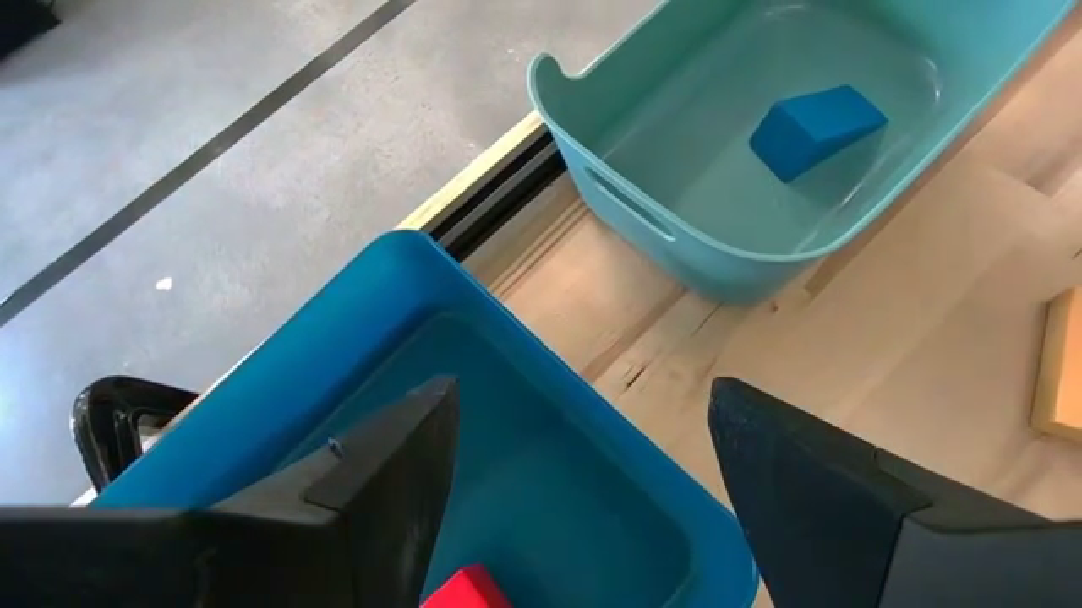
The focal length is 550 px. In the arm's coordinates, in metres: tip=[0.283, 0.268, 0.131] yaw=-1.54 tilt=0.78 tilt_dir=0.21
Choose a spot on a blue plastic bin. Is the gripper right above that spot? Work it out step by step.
Blue plastic bin: pixel (592, 526)
Where the gripper would land: (626, 483)
Error right in the image ≈ -0.015 m
Error up in the image ≈ -0.018 m
Image right, in the arm's axes = (cos(yaw), sin(yaw)) = (cos(-1.54), sin(-1.54)) = (0.031, -1.000)
Image up, in the arm's axes = (-sin(yaw), cos(yaw)) = (1.000, 0.031)
Move = error right · image right + error up · image up = -0.015 · (0.031, -1.000) + (-0.018) · (1.000, 0.031) = (-0.018, 0.014) m
Target = tip + move = (0.283, 0.268) + (-0.018, 0.014) = (0.265, 0.282) m
Distance to move = √((-0.018)² + 0.014²) = 0.023 m
Lined up (within 0.02 m)? 0.023 ≥ 0.02, so no
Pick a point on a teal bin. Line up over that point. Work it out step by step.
Teal bin: pixel (651, 119)
Where the gripper would land: (626, 483)
Error right in the image ≈ 0.026 m
Error up in the image ≈ 0.187 m
Image right, in the arm's axes = (cos(yaw), sin(yaw)) = (cos(-1.54), sin(-1.54)) = (0.031, -1.000)
Image up, in the arm's axes = (-sin(yaw), cos(yaw)) = (1.000, 0.031)
Move = error right · image right + error up · image up = 0.026 · (0.031, -1.000) + 0.187 · (1.000, 0.031) = (0.188, -0.020) m
Target = tip + move = (0.283, 0.268) + (0.188, -0.020) = (0.471, 0.248) m
Distance to move = √(0.188² + (-0.020)²) = 0.189 m
Lined up already (within 0.02 m)? 0.189 ≥ 0.02, so no
